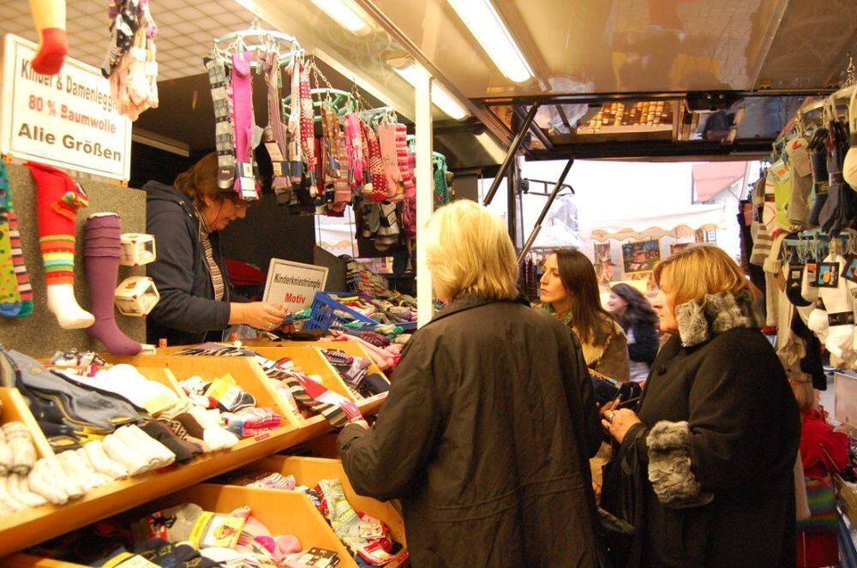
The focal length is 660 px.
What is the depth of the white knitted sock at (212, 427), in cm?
167.0
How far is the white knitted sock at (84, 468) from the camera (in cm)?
133.1
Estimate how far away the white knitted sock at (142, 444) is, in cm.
146.5
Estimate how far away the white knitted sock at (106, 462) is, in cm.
138.9
